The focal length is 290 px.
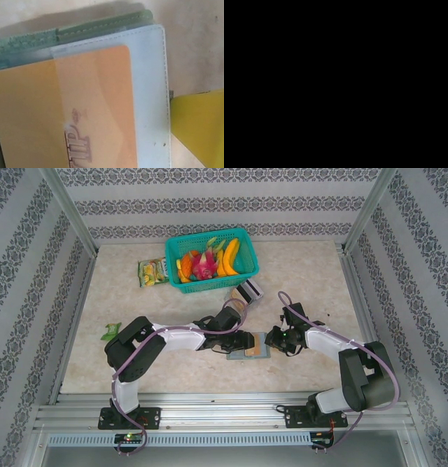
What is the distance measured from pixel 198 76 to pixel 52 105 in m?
0.124

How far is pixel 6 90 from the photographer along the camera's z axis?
3.27 inches

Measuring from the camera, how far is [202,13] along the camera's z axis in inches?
7.34

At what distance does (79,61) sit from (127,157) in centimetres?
4.6

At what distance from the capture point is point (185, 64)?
17.8cm

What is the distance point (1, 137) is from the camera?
0.083 meters

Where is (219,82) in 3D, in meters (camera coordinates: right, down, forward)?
(0.075, 0.000, 0.215)

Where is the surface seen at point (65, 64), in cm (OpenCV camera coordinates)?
(-1.6, -0.6, 9.6)

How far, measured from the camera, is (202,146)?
0.399 feet

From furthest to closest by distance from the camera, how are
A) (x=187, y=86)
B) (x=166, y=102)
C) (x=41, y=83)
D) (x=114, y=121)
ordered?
1. (x=187, y=86)
2. (x=166, y=102)
3. (x=114, y=121)
4. (x=41, y=83)

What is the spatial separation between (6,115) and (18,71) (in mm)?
14

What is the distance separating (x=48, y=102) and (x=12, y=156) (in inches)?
0.82

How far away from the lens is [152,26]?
4.90 inches

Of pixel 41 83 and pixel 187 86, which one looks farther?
pixel 187 86

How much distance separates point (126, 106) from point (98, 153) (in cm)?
2.2

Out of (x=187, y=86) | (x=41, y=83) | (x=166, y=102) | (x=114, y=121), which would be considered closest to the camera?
(x=41, y=83)

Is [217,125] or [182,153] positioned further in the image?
[182,153]

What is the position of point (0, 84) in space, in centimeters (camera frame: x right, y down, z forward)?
(-3.3, 0.0, 8.2)

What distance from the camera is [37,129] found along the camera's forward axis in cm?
9.0

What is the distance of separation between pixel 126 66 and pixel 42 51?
0.036m

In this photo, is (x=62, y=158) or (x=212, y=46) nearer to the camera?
(x=62, y=158)

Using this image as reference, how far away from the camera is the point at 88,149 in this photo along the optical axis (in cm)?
10.3

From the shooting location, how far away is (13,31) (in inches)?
3.74
